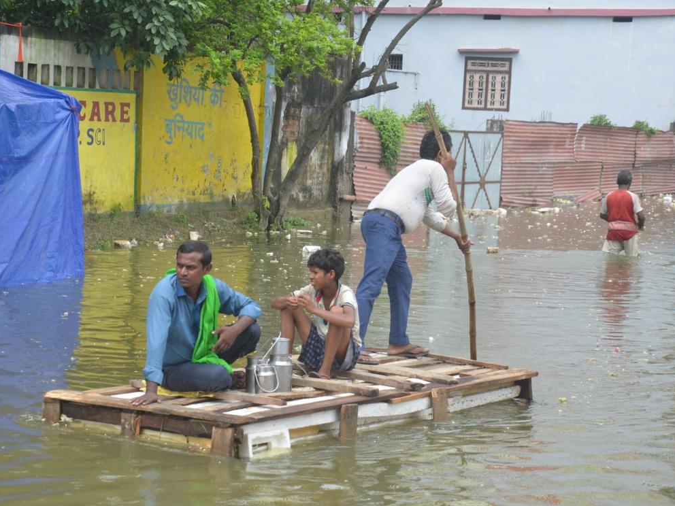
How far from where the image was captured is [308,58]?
14.8 metres

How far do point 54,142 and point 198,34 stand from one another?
4.13 metres

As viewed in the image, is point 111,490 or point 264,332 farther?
point 264,332

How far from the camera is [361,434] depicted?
5.83 m

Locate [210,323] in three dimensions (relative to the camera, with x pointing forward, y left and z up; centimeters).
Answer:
(574, 71, -39)

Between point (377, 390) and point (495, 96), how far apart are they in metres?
26.5

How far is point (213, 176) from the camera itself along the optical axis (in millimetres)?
16736

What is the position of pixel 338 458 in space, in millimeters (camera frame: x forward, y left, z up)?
(5391, -5, -1078)

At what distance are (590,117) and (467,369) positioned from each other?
25.1m

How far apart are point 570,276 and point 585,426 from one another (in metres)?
6.97

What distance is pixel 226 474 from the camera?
5.02 metres

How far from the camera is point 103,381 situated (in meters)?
6.78

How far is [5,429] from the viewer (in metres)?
5.62

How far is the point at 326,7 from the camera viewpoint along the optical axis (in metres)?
15.9

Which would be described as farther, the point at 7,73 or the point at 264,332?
the point at 7,73

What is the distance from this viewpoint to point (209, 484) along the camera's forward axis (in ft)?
16.0

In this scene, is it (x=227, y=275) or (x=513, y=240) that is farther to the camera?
(x=513, y=240)

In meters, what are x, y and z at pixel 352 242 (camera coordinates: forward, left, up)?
(16.05, -0.23, 0.16)

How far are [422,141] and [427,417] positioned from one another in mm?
2355

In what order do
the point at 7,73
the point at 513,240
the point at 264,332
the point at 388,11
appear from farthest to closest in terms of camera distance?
the point at 388,11 → the point at 513,240 → the point at 7,73 → the point at 264,332

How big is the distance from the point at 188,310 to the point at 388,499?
63.4 inches

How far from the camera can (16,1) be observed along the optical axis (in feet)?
44.2

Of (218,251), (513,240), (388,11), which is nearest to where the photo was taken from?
(218,251)
